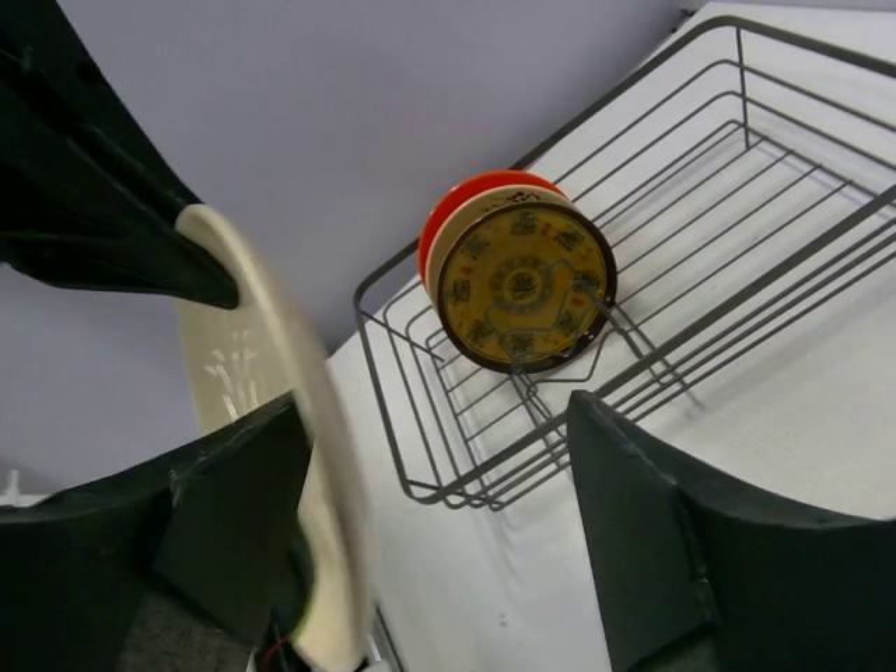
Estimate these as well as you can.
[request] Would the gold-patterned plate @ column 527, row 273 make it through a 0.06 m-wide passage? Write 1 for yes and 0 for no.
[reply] 0
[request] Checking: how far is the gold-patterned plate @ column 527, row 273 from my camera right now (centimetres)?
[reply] 45.8 cm
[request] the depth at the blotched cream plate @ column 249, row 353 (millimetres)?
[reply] 192 mm
